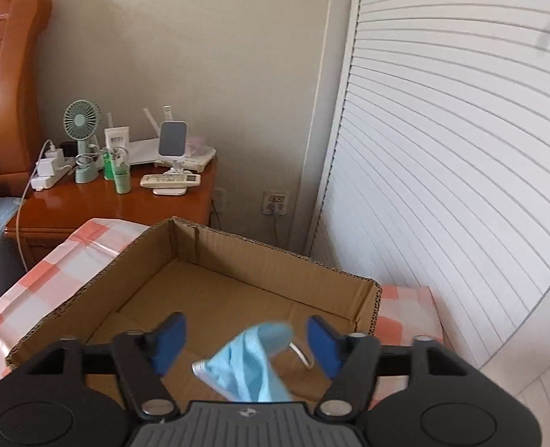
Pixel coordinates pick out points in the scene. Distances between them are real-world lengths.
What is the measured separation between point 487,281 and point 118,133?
685mm

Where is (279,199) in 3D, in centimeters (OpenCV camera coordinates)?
(1.6, -7.8, 100.9)

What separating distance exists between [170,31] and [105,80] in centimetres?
23.9

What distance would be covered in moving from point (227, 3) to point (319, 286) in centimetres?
76.2

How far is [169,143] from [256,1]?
0.47 meters

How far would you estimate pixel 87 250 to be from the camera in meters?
0.38

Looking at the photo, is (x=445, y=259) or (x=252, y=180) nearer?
(x=445, y=259)

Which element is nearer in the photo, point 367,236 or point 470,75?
point 470,75

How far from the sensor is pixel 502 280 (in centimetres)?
26.4

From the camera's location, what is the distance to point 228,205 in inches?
39.47

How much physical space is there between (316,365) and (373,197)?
42.7 centimetres

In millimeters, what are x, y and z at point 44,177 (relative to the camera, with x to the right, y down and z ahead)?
(-582, -133, 606)

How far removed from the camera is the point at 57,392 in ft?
0.15

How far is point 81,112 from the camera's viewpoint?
23.22 inches

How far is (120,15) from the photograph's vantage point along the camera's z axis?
2.017ft

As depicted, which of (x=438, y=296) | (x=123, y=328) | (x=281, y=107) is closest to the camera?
(x=123, y=328)

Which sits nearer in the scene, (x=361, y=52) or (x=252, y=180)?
(x=361, y=52)

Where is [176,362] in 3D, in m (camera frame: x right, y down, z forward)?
(-0.091, 0.130, 0.252)

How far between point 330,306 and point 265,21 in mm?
747

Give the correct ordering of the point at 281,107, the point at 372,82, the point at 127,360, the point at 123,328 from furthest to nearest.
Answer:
the point at 281,107 → the point at 372,82 → the point at 123,328 → the point at 127,360

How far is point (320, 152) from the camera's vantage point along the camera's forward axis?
906 millimetres

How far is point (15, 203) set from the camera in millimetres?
587

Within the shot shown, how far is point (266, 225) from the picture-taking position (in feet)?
3.47
